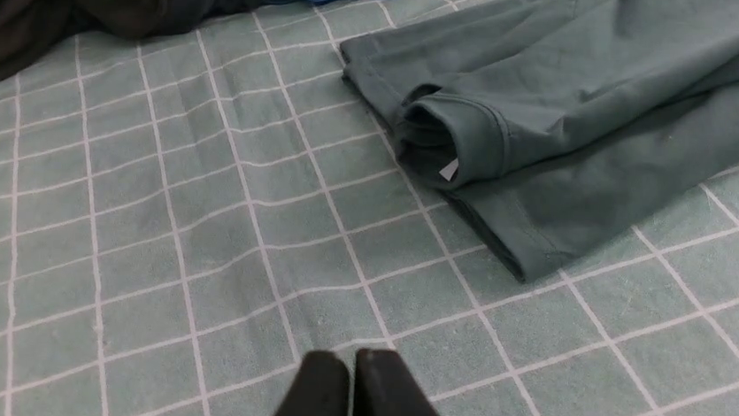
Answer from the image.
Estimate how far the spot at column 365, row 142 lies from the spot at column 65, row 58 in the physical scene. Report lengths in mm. 277
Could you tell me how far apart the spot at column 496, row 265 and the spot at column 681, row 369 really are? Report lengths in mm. 100
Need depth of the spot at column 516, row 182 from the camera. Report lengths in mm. 429
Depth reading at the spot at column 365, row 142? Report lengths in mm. 506
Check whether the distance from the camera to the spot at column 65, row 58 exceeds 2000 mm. no
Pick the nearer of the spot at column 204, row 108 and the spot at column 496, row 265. spot at column 496, row 265
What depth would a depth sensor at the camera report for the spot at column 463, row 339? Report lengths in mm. 388
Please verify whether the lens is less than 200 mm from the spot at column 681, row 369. no
